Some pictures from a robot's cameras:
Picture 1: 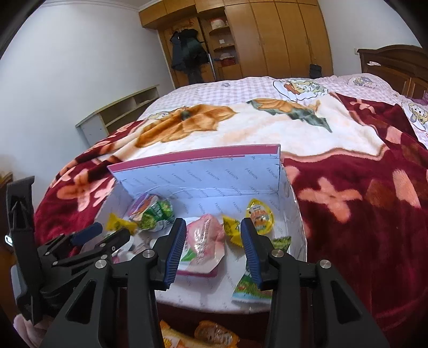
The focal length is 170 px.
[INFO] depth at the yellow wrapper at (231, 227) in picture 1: 0.179 meters
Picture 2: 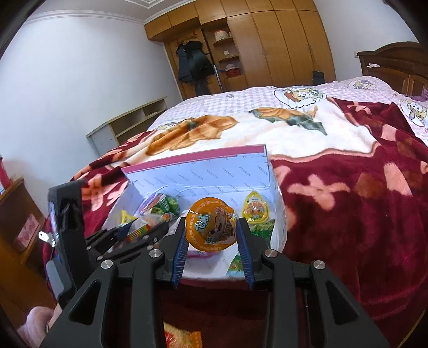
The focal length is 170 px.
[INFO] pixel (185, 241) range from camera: 0.097 meters
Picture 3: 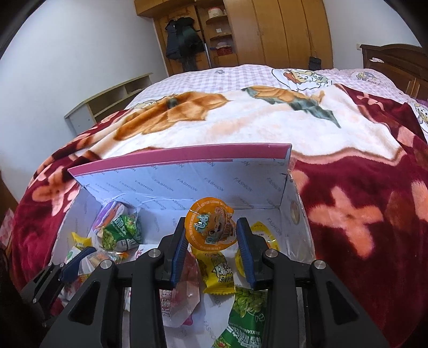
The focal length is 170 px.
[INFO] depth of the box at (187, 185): 0.156 meters
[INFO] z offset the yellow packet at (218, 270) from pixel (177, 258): 0.036 meters
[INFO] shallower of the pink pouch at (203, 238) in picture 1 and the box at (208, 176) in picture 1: The pink pouch
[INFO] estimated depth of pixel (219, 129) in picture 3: 0.324 meters
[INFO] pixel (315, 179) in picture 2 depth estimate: 0.243 meters
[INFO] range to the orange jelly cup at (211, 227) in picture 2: 0.106 meters
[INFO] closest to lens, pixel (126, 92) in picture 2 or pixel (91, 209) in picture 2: Pixel (91, 209) in picture 2
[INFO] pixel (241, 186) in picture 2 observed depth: 0.271 meters
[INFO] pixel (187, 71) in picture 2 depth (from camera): 2.623 meters
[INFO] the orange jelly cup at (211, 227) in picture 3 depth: 0.105 meters
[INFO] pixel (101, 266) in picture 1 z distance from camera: 0.060 meters
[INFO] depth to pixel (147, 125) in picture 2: 1.742 meters
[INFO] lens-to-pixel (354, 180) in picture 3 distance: 0.160 meters
